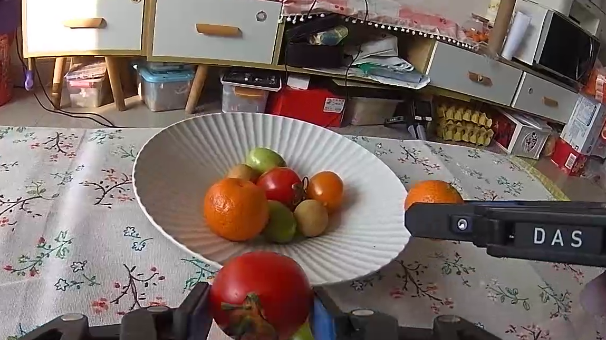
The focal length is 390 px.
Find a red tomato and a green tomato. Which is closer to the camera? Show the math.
Red tomato: pixel (261, 293), depth ≈ 13.1 cm
Green tomato: pixel (281, 226), depth ≈ 27.0 cm
Compare the depths: 13.1 < 27.0
Closer to the camera: red tomato
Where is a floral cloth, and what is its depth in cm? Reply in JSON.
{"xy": [9, 229], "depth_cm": 24.8}
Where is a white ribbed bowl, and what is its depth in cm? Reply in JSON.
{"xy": [193, 153], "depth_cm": 32.0}
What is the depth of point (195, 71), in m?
1.163
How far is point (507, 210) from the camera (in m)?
0.130
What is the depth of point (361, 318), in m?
0.102
